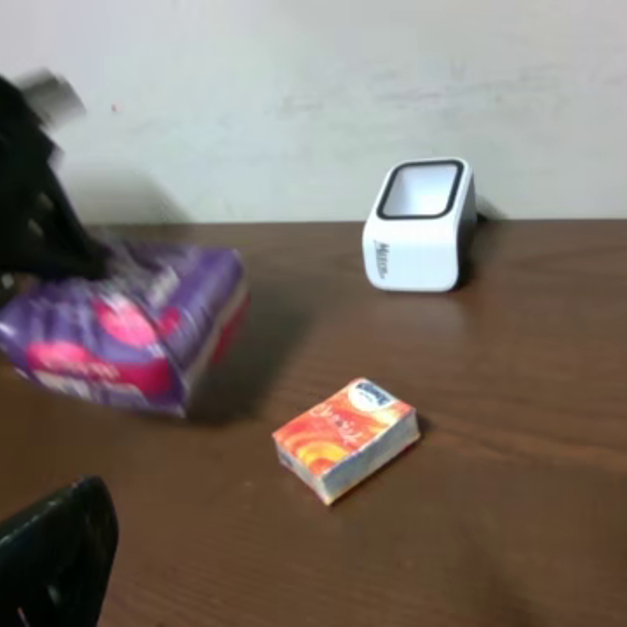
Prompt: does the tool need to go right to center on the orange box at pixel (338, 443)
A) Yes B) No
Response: B) No

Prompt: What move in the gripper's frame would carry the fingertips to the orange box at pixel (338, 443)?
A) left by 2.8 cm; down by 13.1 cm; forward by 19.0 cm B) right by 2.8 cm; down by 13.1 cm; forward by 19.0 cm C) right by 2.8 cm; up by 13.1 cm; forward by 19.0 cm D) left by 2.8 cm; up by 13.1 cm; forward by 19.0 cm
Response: A) left by 2.8 cm; down by 13.1 cm; forward by 19.0 cm

